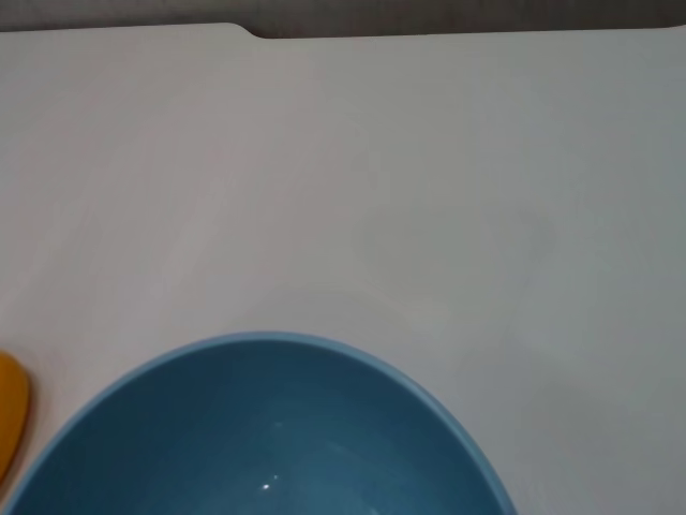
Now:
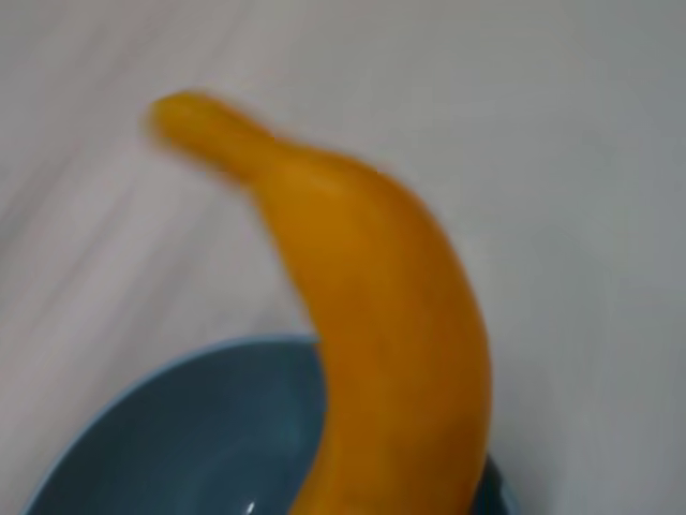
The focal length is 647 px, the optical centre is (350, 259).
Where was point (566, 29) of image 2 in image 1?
[454, 163]
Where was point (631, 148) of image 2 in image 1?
[496, 263]
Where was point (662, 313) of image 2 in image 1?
[511, 399]
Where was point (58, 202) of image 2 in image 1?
[27, 299]
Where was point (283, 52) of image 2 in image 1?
[228, 172]
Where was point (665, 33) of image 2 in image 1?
[529, 169]
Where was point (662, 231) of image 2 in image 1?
[515, 331]
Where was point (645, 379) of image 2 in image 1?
[495, 453]
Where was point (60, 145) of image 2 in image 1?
[32, 248]
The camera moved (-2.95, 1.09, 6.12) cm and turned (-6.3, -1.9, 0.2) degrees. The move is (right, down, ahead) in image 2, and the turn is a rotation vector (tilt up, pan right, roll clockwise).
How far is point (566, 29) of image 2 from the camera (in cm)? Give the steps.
In image 1: (454, 163)
Lens distortion: small
With the camera's turn undone = (454, 163) rotated by (6.3, 1.9, -0.2) degrees = (478, 88)
Disparity in x = 478 − 566 = -88 px
Pixels from centre = 478 − 350 = 128 px
Depth = (focal length × move right − pixels from centre × move ahead) / disparity = (647 × (-2.95) − 128 × 6.12) / (-88) = (-1908.65 − 783.36) / (-88) = -2692.01 / (-88) = 30.6 cm
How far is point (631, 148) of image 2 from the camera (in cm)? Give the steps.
In image 1: (496, 263)
Lens distortion: small
With the camera's turn undone = (496, 263) rotated by (6.3, 1.9, -0.2) degrees = (519, 191)
Disparity in x = 519 − 631 = -112 px
Pixels from centre = 519 − 350 = 169 px
Depth = (focal length × move right − pixels from centre × move ahead) / disparity = (647 × (-2.95) − 169 × 6.12) / (-112) = (-1908.65 − 1034.28) / (-112) = -2942.93 / (-112) = 26.3 cm
